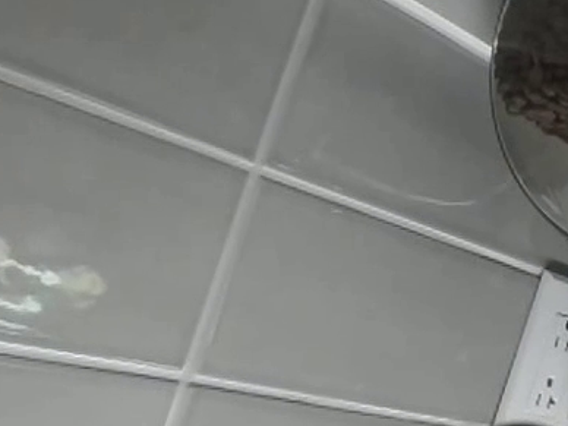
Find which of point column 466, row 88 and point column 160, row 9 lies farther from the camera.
point column 466, row 88

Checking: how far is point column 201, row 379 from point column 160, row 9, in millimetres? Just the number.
170

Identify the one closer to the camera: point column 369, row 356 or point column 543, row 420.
point column 369, row 356

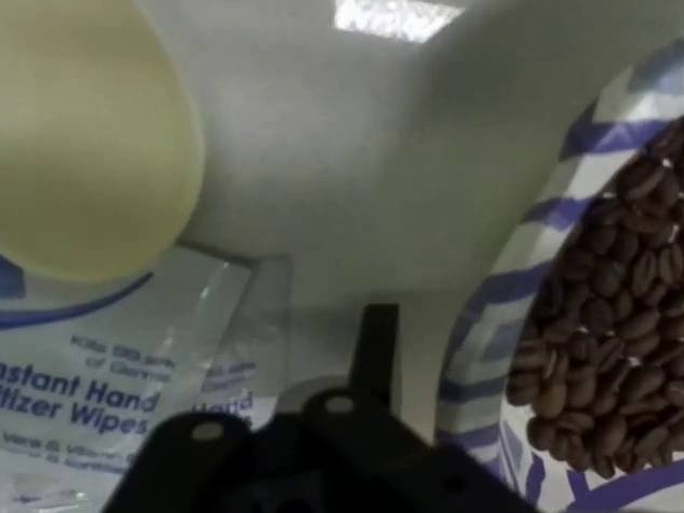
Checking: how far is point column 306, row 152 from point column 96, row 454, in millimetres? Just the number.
67

